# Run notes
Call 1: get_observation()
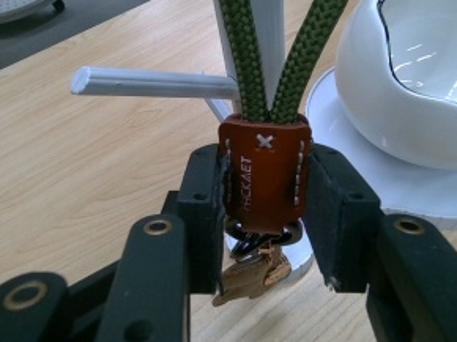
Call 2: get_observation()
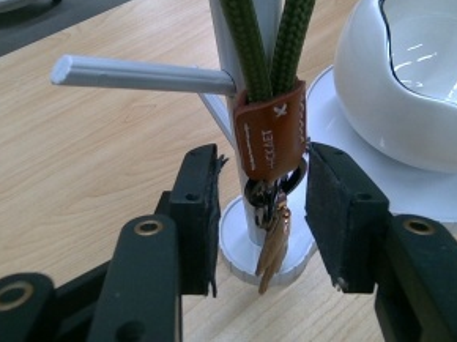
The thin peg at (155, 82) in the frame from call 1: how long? ~4.0 centimetres
